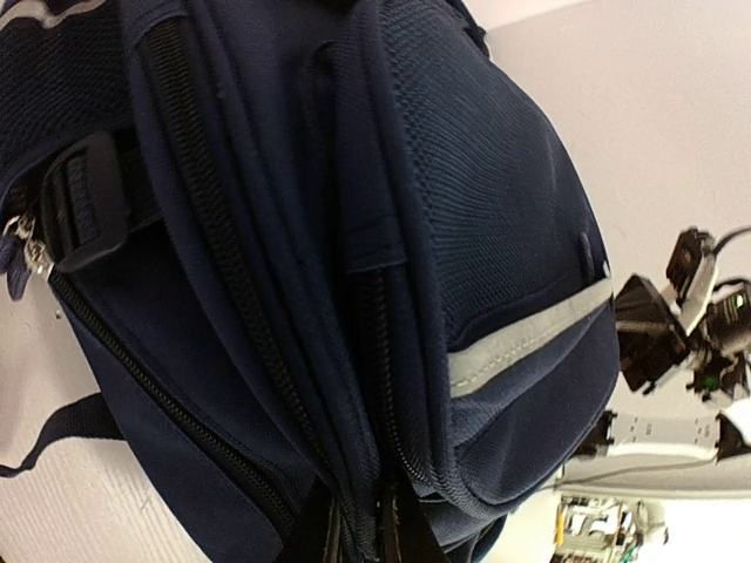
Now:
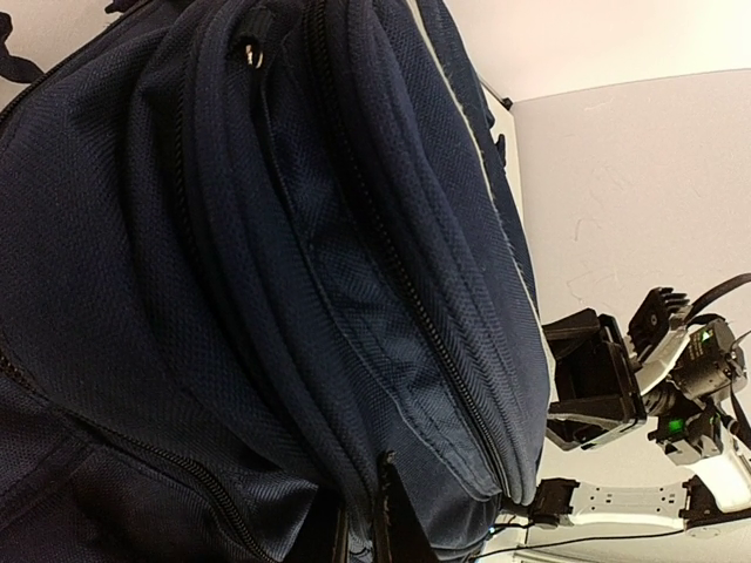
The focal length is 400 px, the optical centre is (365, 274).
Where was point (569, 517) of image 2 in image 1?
[609, 449]
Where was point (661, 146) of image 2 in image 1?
[647, 57]
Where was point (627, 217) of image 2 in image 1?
[622, 133]
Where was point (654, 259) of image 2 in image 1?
[655, 173]
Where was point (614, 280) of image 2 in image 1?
[617, 199]
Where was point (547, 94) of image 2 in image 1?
[521, 17]
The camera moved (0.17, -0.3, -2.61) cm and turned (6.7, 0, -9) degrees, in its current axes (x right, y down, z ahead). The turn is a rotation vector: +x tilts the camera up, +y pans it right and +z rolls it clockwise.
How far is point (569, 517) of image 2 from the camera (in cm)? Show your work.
Same point in image 1: (609, 449)
Lens distortion: too large to triangulate
Depth ≈ 50.4 cm
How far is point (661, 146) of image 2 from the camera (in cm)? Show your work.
Same point in image 1: (647, 57)
Lens distortion: too large to triangulate
Depth ≈ 61.7 cm
